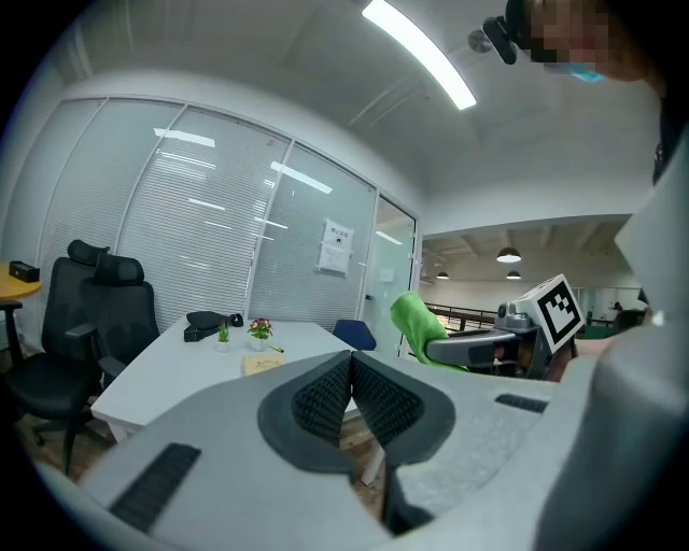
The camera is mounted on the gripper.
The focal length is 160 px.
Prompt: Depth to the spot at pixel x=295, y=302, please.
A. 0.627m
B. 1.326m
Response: B

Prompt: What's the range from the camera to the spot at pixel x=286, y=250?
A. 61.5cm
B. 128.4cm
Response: B

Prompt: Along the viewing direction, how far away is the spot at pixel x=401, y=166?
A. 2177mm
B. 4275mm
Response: A

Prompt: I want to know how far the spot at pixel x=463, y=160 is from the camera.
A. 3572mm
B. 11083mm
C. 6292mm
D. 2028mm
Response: D

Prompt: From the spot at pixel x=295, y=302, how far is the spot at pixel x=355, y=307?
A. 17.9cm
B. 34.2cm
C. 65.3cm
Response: C

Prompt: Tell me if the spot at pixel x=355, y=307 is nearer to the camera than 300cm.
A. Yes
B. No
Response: A

